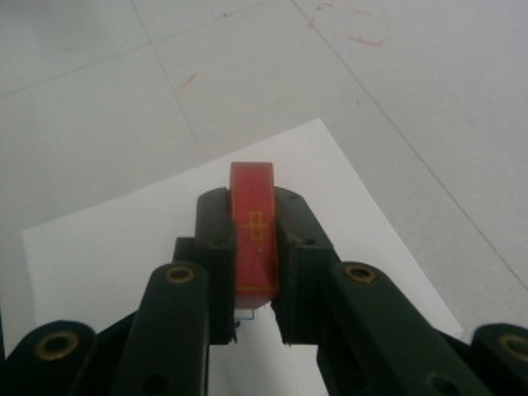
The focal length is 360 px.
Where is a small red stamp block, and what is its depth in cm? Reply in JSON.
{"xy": [254, 226], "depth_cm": 9.0}
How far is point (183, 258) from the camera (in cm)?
8.0
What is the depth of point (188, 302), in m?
0.063
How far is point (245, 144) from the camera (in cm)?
17.8
